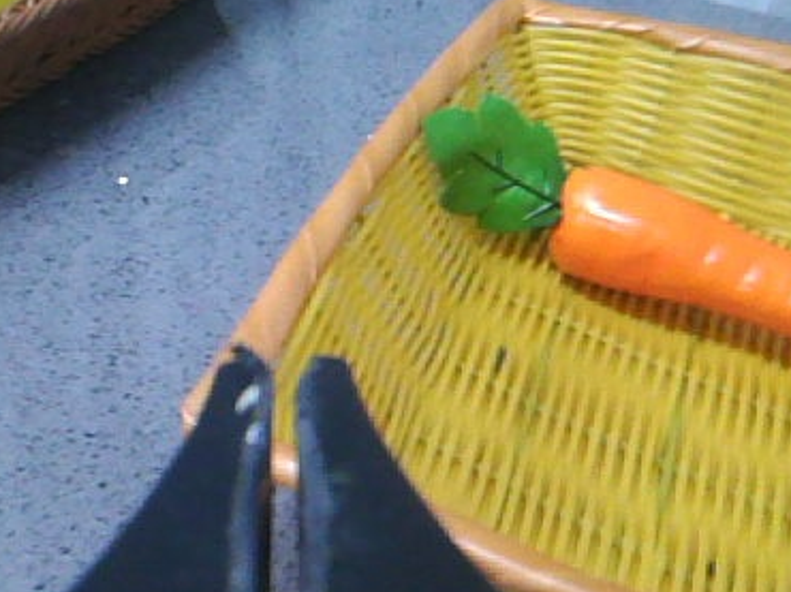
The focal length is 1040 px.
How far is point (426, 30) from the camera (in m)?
0.577
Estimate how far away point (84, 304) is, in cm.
37.4
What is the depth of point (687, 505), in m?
0.303
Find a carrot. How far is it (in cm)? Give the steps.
Pixel: (623, 234)
Edge pixels: (664, 297), (708, 207)
Size in the image = √((708 − 664)² + (297 − 207)²) = 100 px
True size ≈ 3.4 cm
Depth = focal length × true size / size in the image = 1040 × 3.4 / 100 = 35.4 cm
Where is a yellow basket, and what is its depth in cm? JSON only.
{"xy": [700, 496], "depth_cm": 30.5}
